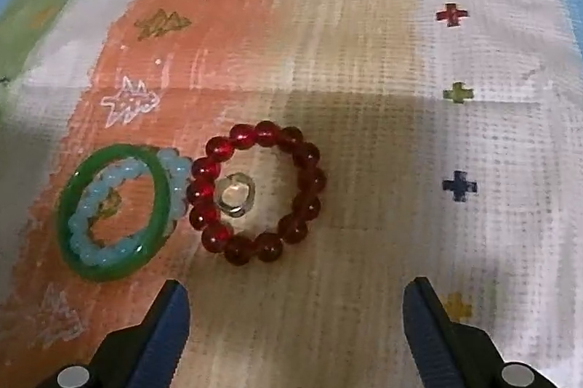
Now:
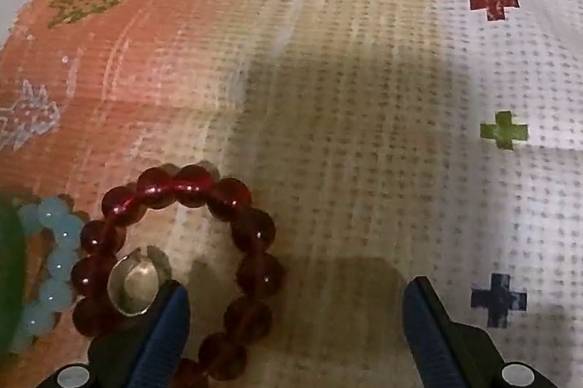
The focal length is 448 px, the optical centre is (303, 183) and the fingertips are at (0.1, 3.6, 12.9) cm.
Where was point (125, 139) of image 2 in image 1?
[213, 111]
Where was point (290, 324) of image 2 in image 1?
[332, 208]
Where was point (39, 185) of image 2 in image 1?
[149, 144]
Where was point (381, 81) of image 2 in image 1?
[379, 68]
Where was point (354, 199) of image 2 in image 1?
[365, 132]
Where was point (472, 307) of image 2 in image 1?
[443, 190]
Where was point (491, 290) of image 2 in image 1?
[454, 180]
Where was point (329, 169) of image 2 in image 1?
[349, 119]
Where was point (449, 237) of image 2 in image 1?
[425, 150]
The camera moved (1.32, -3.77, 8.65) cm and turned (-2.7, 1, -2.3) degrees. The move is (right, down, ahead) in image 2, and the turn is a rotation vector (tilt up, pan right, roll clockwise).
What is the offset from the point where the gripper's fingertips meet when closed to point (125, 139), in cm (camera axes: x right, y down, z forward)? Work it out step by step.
In image 1: (213, 111)
Lens distortion: too large to triangulate
Depth by eye ≈ 15.5 cm
Right of the camera ≈ -6.5 cm
Down from the camera ≈ -1.6 cm
Offset = (right, down, depth) − fingertips = (-6.5, -1.6, 15.5) − (0.1, 3.6, 12.9) = (-6.6, -5.2, 2.6) cm
Would closing now pinch that exact spot? no
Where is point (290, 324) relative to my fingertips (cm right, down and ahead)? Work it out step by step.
In image 1: (332, 208)
Lens distortion: small
Corrected for the turn = (332, 208) rotated by (2.7, -1, 2.3) degrees = (324, 188)
Shift in y = 188 − 324 = -136 px
Pixels from centre = 188 − 183 = 5 px
Depth = (focal length × move down − pixels from centre × move ahead) ÷ shift = (448 × (-3.77) − 5 × 8.65) ÷ (-136) = (-1688.96 − 43.25) ÷ (-136) = -1732.21 ÷ (-136) = 12.7 cm
Right of the camera = (x − centre x) × depth ÷ focal length = (290 − 303) × 12.7 ÷ 448 = -0.4 cm
Down from the camera = (y − centre y) × depth ÷ focal length = (324 − 183) × 12.7 ÷ 448 = 4.0 cm
Offset = (right, down, depth) − fingertips = (-0.4, 4.0, 12.7) − (0.1, 3.6, 12.9) = (-0.5, 0.4, -0.2) cm
Would closing now pinch that exact spot? yes
